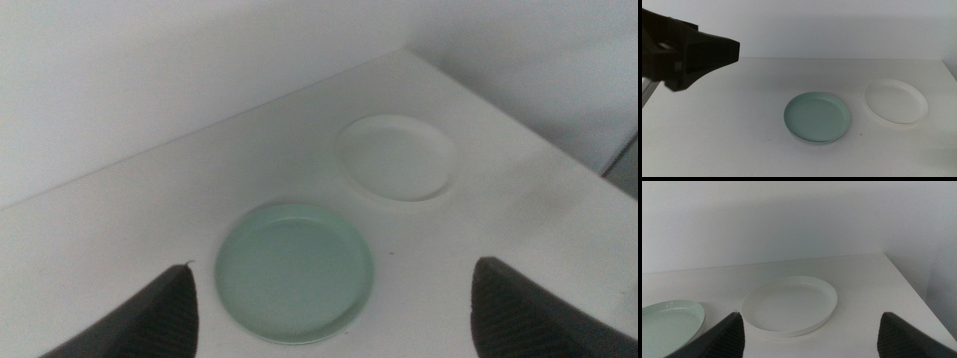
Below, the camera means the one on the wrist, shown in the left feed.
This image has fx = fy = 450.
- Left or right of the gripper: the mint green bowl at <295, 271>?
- Left.
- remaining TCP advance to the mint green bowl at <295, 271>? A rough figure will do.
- About 37cm.
